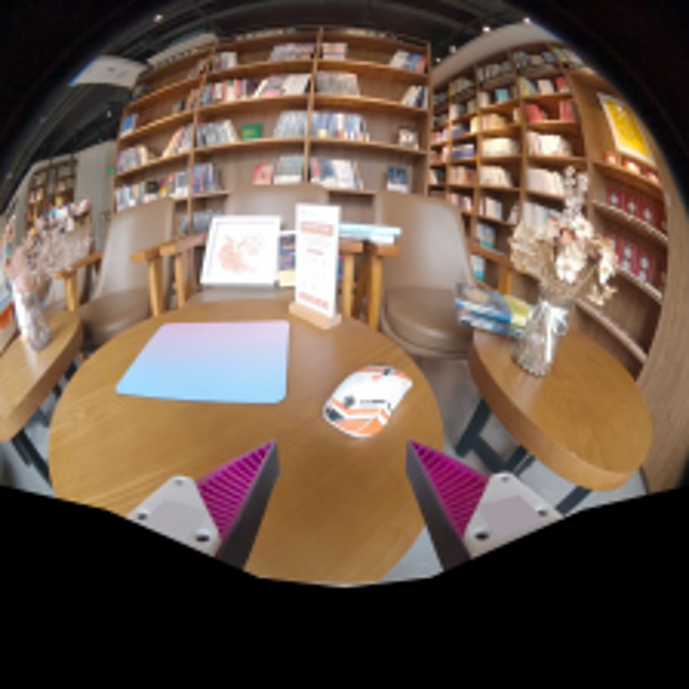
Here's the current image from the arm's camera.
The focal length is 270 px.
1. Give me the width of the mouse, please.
Approx. 6.2 centimetres.
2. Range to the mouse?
Approx. 27.5 centimetres.
